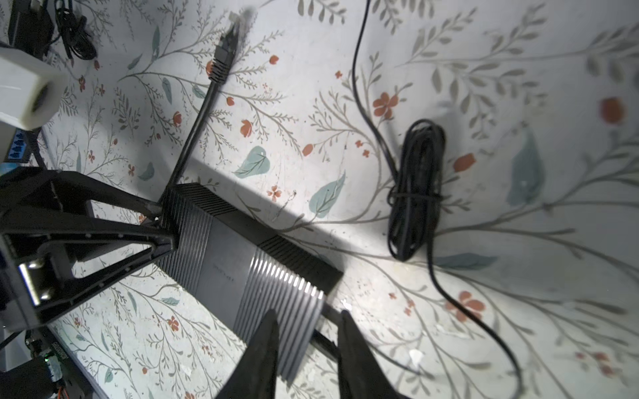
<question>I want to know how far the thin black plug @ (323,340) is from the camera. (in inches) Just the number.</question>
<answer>5.9</answer>
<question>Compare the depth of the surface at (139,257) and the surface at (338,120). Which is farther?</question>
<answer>surface at (139,257)</answer>
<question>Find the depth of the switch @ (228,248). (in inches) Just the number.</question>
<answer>5.7</answer>
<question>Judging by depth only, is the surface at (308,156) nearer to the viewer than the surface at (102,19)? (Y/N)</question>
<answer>Y</answer>
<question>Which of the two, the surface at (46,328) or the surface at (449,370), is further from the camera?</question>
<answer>surface at (46,328)</answer>
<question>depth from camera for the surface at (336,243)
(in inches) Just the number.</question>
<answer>5.6</answer>
